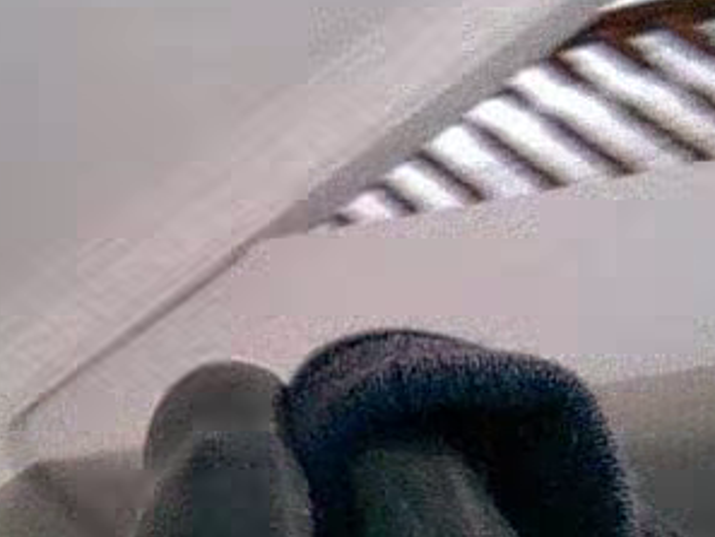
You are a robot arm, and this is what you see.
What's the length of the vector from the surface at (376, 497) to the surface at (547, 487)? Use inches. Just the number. 0.6
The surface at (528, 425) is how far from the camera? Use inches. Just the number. 3.0
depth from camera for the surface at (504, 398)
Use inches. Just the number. 2.9
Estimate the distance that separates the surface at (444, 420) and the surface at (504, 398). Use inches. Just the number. 0.2
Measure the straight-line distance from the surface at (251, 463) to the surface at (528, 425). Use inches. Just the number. 0.9
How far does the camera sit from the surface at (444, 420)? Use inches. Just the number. 2.9
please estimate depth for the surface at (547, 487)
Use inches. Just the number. 3.0
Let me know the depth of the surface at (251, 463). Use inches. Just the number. 2.7
